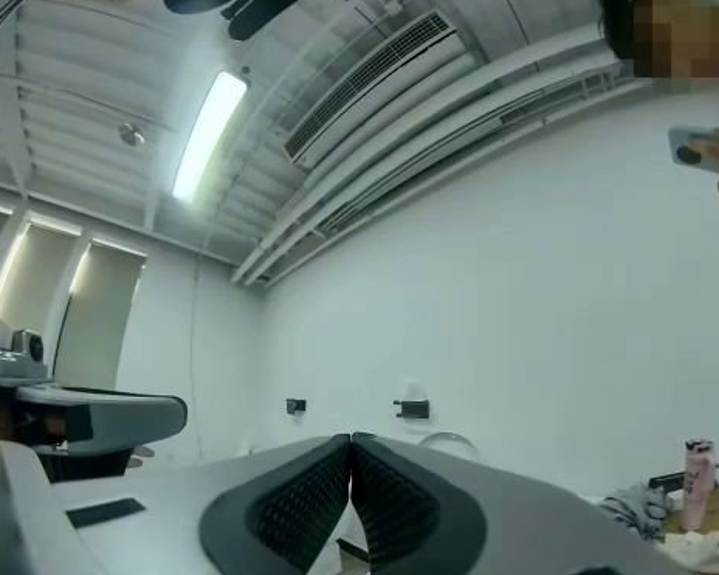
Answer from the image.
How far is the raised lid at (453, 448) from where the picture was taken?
~0.789 m
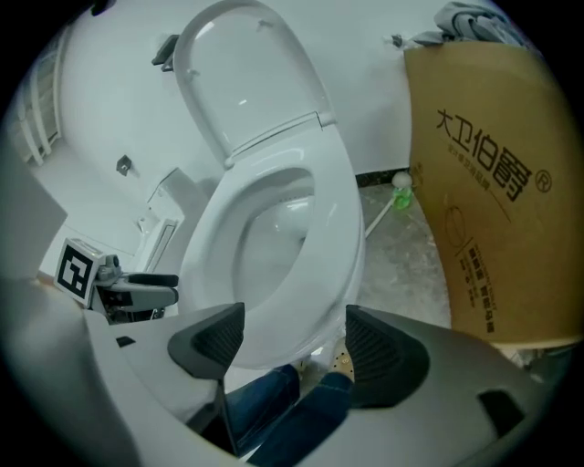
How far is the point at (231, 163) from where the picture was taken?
~0.412 m
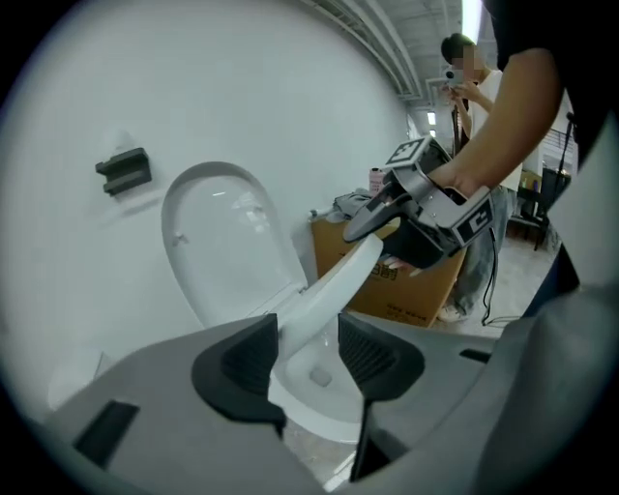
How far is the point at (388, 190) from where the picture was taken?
~0.176 m
